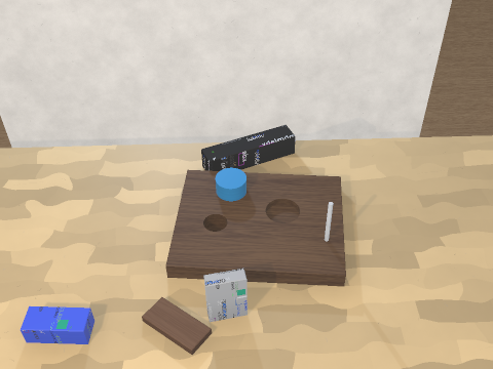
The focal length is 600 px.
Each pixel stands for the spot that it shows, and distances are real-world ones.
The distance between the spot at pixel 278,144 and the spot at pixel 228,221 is 16cm.
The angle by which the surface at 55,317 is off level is 0°.
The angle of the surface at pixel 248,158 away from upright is 0°.
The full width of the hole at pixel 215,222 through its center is 3cm.
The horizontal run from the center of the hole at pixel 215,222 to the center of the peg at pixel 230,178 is 6cm.
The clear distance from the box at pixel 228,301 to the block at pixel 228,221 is 3cm.
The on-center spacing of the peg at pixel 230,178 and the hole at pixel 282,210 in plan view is 8cm.
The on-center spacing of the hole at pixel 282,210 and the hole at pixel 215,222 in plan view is 9cm.
